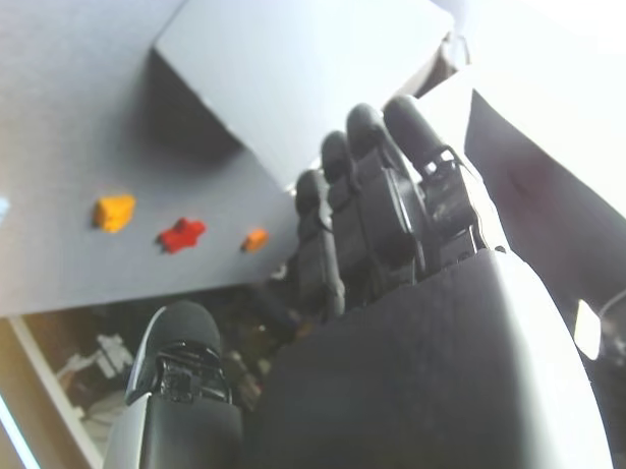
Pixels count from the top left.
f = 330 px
Question: What's the z-distance of the point at (272, 118) from the camera in mm? Answer in a sentence.
Answer: The camera is 225 millimetres from the point at (272, 118).

Question: Report the point-to-point distance between the point at (12, 343) and the point at (285, 16). Report lengths in mm. Tell me briefly.
Answer: ~696 millimetres

Question: Say the depth of the point at (53, 203). Report lengths in mm. Tell me briefly.
Answer: Roughly 323 millimetres from the viewpoint.

Question: Is the point at (2, 137) set back farther from the camera than the point at (12, 343)? Return a boolean.
Answer: false

Question: At what distance from the camera does the point at (314, 3) appear in mm? Answer in a sentence.
Answer: It's about 220 millimetres away.

